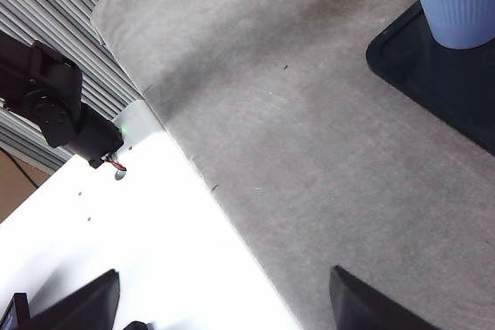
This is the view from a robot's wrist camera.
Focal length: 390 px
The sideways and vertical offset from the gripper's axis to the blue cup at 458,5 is 7 inches right and 4 inches up.
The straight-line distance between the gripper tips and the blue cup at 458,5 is 11 inches.
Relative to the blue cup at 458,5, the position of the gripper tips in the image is lower.
